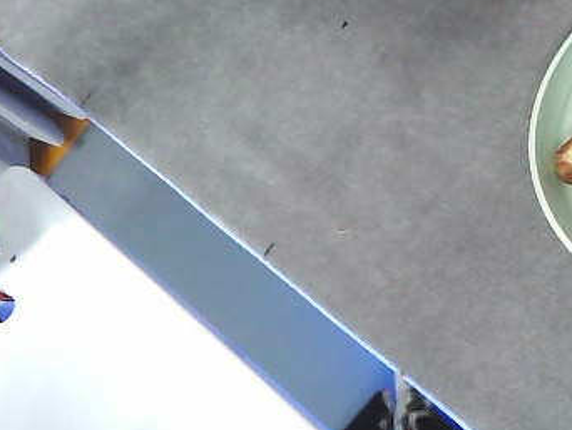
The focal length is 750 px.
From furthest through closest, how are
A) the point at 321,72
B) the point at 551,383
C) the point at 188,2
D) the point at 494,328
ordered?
the point at 188,2
the point at 321,72
the point at 494,328
the point at 551,383

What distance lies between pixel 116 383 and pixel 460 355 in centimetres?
22.3

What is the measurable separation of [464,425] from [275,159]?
8.23 inches

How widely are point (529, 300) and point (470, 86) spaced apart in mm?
135

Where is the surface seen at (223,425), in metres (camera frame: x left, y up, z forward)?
(0.036, -0.120, 0.432)

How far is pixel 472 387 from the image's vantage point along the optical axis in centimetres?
35.9

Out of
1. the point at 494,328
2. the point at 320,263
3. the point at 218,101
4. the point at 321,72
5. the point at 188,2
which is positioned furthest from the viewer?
the point at 188,2

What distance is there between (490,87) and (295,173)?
0.128 m

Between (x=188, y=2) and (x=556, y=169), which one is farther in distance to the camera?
(x=188, y=2)

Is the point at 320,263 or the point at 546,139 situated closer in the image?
the point at 546,139

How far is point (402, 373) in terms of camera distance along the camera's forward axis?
0.380m

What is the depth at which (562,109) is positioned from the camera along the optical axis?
14.80 inches

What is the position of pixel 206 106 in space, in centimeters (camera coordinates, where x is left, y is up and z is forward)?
(5.3, 7.3, 53.1)

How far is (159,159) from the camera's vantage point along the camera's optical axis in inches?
20.95

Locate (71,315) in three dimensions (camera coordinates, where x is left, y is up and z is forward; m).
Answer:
(0.138, -0.066, 0.514)

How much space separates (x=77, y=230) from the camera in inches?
21.18

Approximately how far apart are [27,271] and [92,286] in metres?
0.058

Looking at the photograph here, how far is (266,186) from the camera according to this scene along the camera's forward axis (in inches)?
18.74

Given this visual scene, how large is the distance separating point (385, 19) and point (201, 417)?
268mm

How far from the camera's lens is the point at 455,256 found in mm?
391

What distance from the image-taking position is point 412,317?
1.280ft

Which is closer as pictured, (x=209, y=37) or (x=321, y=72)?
(x=321, y=72)

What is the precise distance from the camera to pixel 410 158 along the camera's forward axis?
0.430 metres
